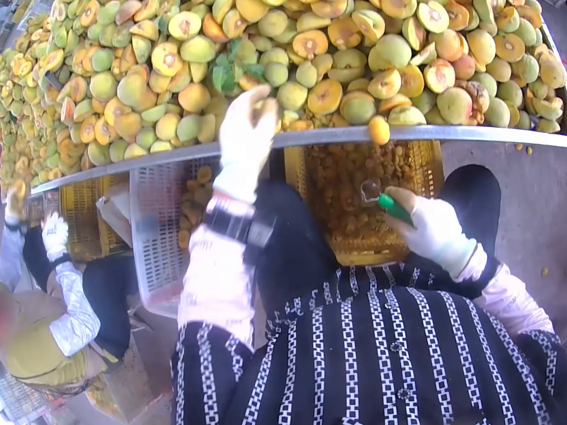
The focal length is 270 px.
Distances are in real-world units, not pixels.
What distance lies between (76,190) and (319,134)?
123.9cm

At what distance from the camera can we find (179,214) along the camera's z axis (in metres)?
0.933

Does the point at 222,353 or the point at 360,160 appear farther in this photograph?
the point at 360,160

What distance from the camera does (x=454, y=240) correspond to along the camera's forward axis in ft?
0.988

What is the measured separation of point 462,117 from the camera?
1.070 ft

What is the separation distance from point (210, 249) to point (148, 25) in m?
0.425

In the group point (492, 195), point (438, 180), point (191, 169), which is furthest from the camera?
point (191, 169)

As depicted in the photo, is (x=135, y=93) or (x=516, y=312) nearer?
(x=516, y=312)

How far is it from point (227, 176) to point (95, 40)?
47.2 centimetres

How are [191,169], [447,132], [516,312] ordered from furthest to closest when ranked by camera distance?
[191,169] → [447,132] → [516,312]

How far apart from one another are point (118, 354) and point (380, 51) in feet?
3.996

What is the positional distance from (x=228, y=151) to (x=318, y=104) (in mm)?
182

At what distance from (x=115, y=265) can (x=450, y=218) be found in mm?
934

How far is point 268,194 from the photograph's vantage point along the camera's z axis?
0.417m

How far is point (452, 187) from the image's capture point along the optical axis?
46.5 centimetres

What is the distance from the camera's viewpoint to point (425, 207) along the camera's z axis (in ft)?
1.055

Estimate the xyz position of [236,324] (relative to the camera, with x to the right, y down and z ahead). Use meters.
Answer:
(-0.057, 0.132, 0.292)

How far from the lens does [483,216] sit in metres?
0.389

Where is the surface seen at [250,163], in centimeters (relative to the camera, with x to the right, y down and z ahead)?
(-4.2, -6.3, 33.8)

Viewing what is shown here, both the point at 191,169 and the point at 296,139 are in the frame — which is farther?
the point at 191,169

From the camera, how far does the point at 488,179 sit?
39.3 cm

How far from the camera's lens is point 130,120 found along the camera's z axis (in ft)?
1.460

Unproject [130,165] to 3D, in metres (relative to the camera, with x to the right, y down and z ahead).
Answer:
(-0.337, -0.103, 0.510)
